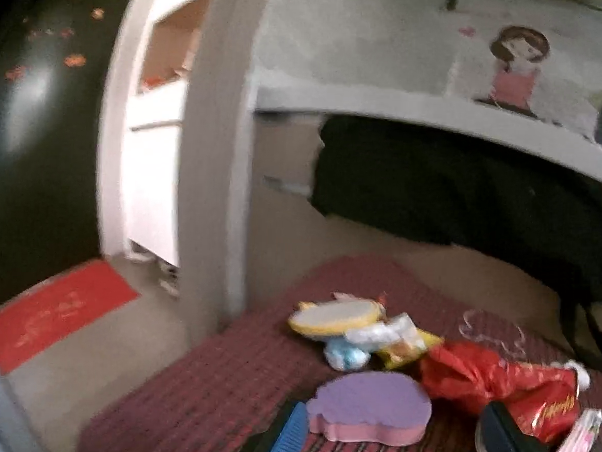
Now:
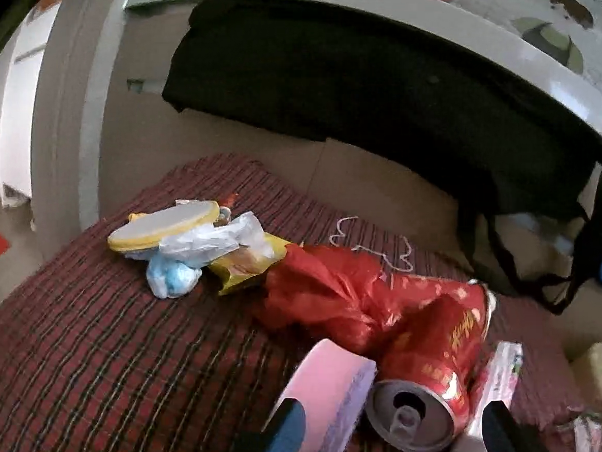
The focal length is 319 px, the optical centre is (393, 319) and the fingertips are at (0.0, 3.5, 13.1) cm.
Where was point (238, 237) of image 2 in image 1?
[400, 333]
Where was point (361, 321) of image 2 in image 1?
[485, 396]
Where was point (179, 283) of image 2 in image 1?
[354, 361]
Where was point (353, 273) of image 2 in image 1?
[479, 362]
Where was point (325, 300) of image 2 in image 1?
[460, 382]
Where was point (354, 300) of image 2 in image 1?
[480, 382]
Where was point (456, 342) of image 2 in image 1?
[551, 414]
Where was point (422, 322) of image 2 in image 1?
[528, 397]
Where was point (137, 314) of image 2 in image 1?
[321, 379]
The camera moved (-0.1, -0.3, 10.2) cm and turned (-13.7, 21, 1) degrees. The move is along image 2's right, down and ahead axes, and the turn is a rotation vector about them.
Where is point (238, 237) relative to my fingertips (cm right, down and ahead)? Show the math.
Match in image 1: (400, 333)
Lens distortion: too large to triangulate
Estimated depth ≈ 19.9 cm
Right of the camera ≈ -10.9 cm
Down from the camera ≈ -5.7 cm
From the fingertips = (right, down, depth) − fingertips = (-10.9, -5.7, 19.9) − (0.0, 3.5, 13.1) = (-10.9, -9.2, 6.8) cm
Is that point where the fingertips would close? no
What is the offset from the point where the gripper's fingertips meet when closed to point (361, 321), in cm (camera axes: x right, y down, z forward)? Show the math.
Match in image 1: (485, 396)
Lens distortion: small
Without the rotation = (485, 396) rotated by (13.7, -21, -1) degrees = (365, 316)
Disparity in y = 316 − 321 = -5 px, too small to triangulate
Estimated depth ≈ 17.9 cm
Right of the camera = (x − centre x) × depth ÷ focal length = (361 − 393) × 17.9 ÷ 319 = -1.8 cm
Down from the camera = (y − centre y) × depth ÷ focal length = (321 − 319) × 17.9 ÷ 319 = 0.1 cm
From the fingertips = (right, down, depth) − fingertips = (-1.8, 0.1, 17.9) − (0.0, 3.5, 13.1) = (-1.8, -3.4, 4.8) cm
Is that point where the fingertips would close? no
